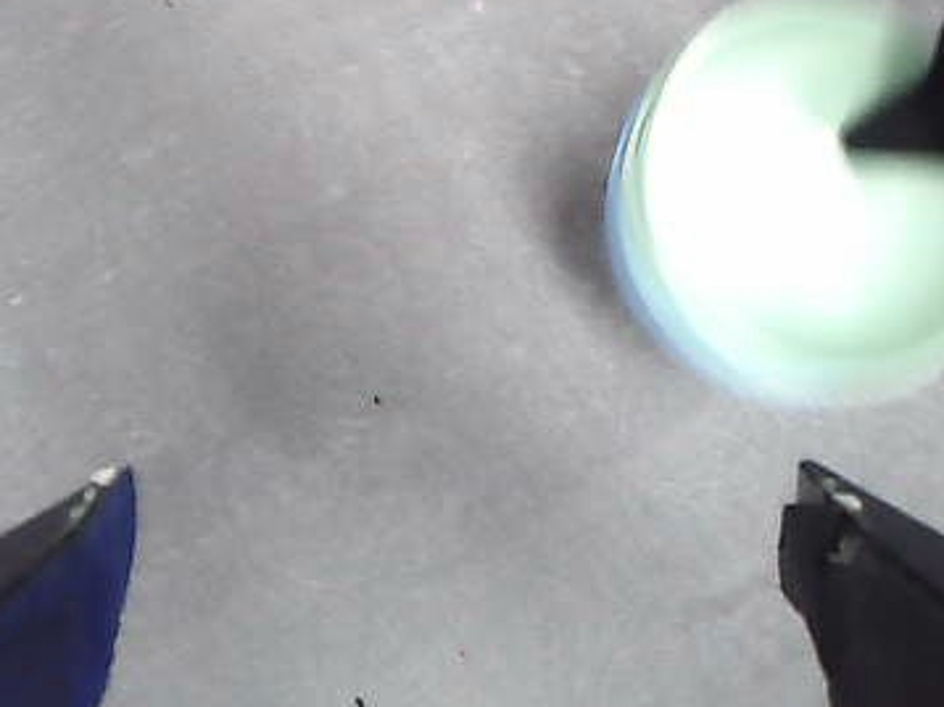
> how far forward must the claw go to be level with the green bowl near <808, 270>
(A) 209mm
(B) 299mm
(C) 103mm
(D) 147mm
B
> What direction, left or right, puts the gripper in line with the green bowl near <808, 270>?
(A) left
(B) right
B
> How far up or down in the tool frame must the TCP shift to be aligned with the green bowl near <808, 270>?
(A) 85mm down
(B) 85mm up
A
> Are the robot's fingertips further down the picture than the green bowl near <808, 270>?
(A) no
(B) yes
B
